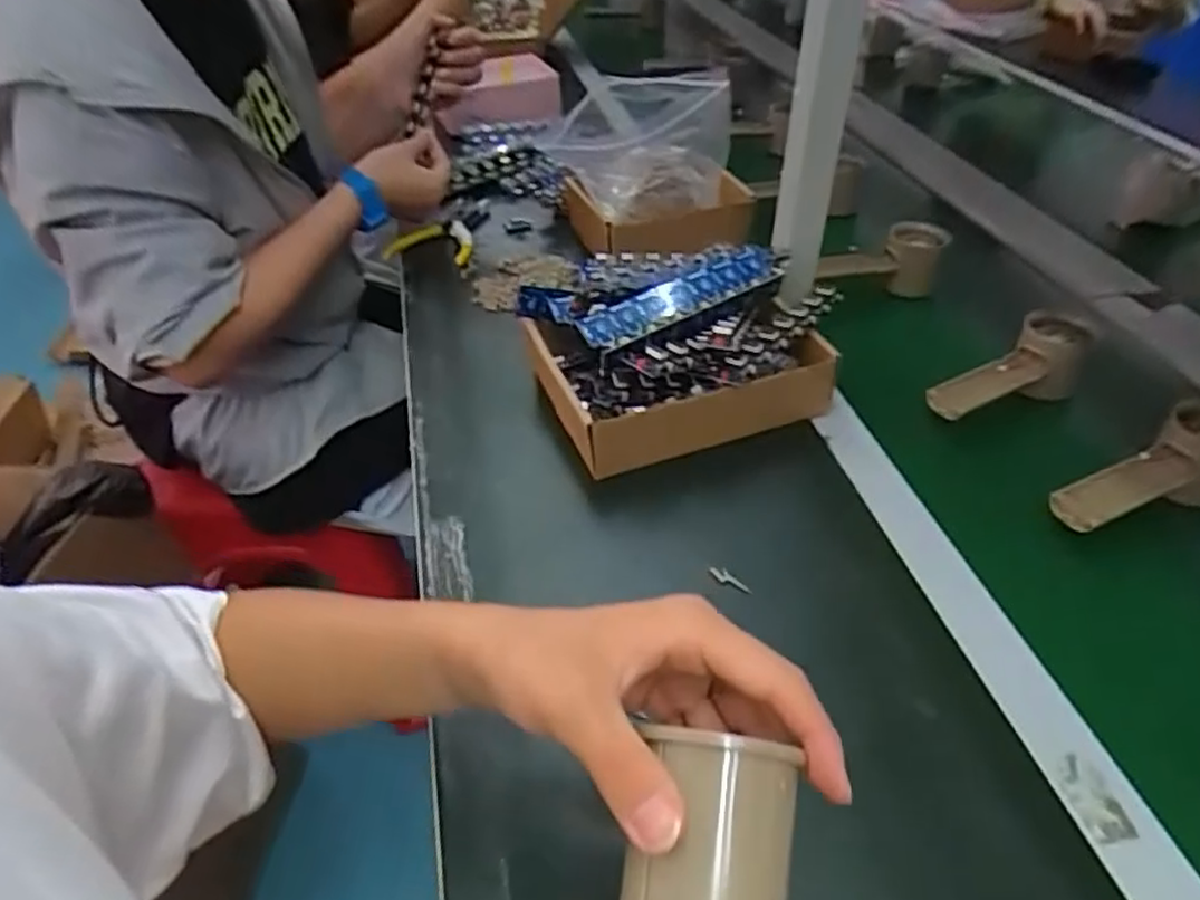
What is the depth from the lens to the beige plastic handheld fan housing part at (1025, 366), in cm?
61.9
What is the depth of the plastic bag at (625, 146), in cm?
77.3
